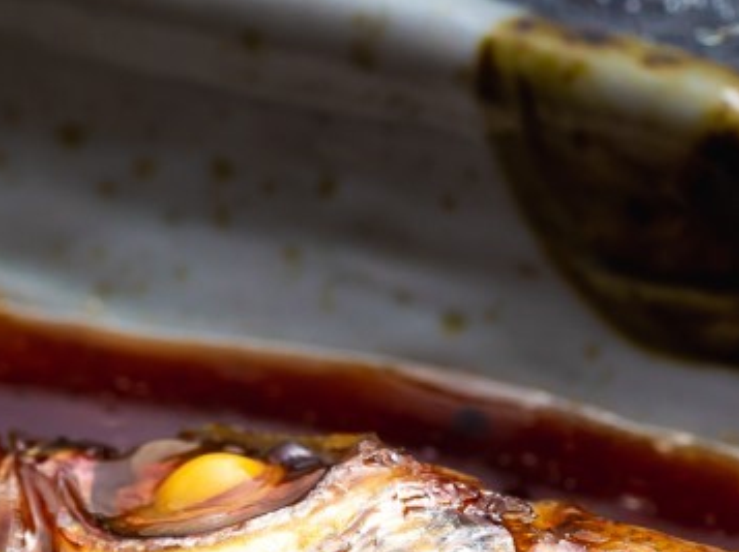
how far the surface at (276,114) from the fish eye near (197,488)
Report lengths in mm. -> 96
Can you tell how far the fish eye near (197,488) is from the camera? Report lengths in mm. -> 324
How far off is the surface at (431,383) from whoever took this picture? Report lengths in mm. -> 406
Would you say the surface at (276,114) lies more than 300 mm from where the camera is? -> yes
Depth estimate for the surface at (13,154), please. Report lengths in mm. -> 418
